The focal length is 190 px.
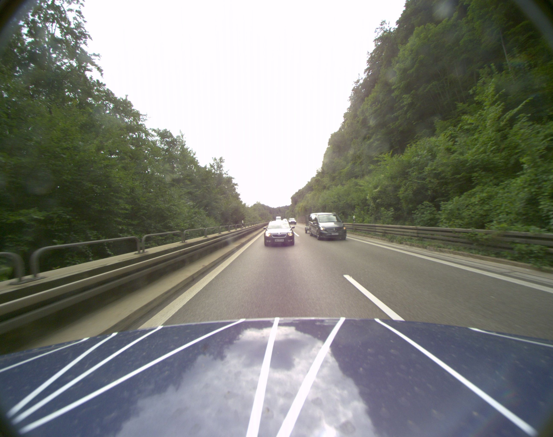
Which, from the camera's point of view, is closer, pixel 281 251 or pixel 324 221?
pixel 281 251

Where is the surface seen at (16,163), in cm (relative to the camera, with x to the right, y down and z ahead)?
(-860, -188, 641)

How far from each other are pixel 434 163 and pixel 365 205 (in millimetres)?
7890

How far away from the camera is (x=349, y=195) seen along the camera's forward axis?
24.6 m

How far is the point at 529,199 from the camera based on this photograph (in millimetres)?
5687

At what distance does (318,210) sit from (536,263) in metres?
30.8

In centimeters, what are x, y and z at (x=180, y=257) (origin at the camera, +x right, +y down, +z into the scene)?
(-276, 103, 550)

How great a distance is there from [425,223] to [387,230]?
190cm

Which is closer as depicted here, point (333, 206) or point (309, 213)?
point (333, 206)

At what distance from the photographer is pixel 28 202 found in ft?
25.8

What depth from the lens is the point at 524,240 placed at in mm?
5181

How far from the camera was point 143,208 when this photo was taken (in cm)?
1298

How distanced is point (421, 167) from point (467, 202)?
4163 millimetres

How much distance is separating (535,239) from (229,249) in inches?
415

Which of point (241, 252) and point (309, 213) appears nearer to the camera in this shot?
point (241, 252)

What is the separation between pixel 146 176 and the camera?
44.1 feet

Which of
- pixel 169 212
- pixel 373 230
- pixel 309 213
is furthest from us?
pixel 309 213

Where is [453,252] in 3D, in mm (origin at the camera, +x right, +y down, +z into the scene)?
(6463, 1190, 7153)

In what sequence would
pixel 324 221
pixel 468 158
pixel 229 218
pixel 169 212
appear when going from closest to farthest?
pixel 468 158
pixel 169 212
pixel 324 221
pixel 229 218

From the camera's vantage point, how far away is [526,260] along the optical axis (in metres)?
5.09

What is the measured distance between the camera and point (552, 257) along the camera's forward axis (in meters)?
4.68

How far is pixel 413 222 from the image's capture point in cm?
1210

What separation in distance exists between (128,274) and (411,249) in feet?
34.6
